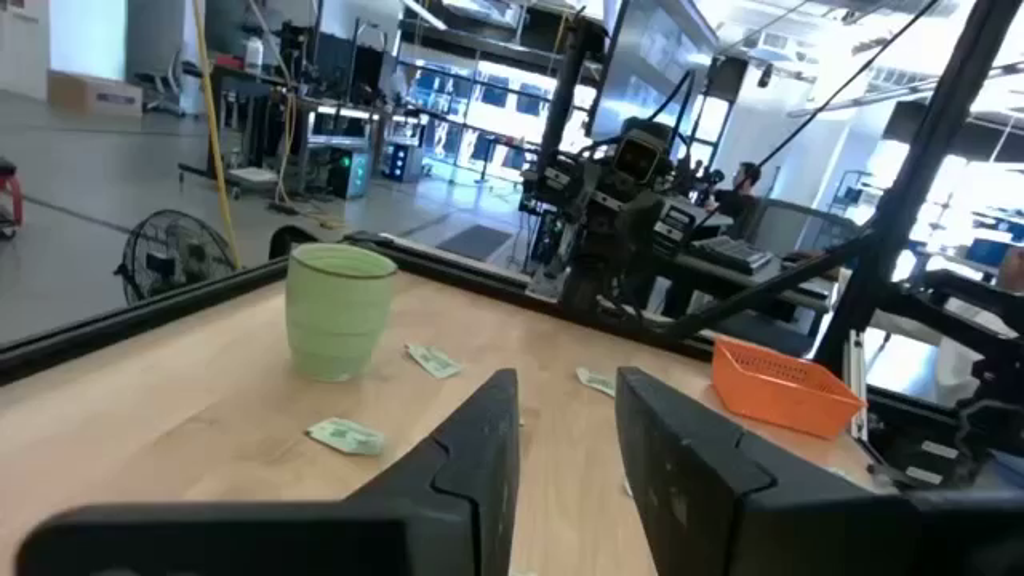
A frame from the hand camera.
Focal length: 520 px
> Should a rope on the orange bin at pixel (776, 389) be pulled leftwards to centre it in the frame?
yes
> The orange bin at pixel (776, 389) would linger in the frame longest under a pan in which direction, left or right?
right
